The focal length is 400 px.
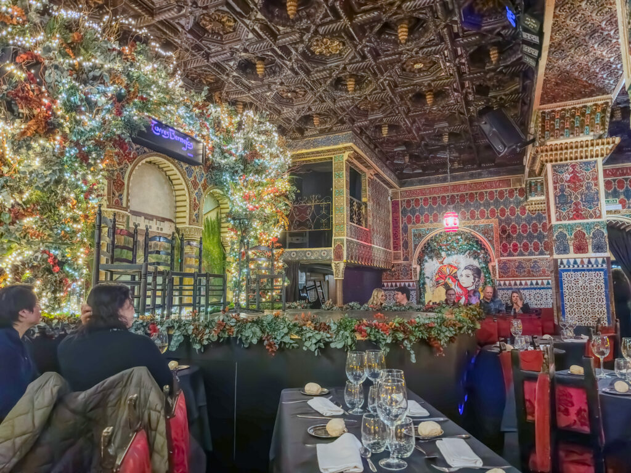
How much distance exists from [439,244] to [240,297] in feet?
22.8

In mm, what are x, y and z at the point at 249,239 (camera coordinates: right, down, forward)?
(-1408, 72, 8570)

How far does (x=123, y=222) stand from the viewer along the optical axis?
6.63 metres

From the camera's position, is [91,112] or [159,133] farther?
[159,133]

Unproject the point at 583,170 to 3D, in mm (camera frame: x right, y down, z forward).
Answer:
(4300, -1054, 6477)

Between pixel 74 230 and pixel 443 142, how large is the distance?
8311 mm

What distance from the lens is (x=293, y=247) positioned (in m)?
10.6

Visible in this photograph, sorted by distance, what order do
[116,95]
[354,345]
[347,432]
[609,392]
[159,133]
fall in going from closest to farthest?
[347,432] < [609,392] < [354,345] < [116,95] < [159,133]

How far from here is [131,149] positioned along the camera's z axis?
6805 mm

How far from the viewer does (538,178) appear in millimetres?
10078

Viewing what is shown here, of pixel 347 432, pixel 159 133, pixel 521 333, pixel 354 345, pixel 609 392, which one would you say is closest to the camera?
pixel 347 432

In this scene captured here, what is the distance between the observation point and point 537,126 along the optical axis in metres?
6.57

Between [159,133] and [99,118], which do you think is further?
[159,133]

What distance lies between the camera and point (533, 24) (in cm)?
457

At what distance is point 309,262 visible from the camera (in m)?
10.1

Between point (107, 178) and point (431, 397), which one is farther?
point (107, 178)

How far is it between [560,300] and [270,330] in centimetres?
536

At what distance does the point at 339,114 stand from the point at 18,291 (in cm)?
714

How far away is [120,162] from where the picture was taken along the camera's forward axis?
219 inches

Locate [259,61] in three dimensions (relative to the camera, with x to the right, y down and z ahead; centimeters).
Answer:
(-92, -287, 662)

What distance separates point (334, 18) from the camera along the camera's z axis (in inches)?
215

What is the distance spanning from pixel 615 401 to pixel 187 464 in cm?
253

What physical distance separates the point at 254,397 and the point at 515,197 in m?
10.7
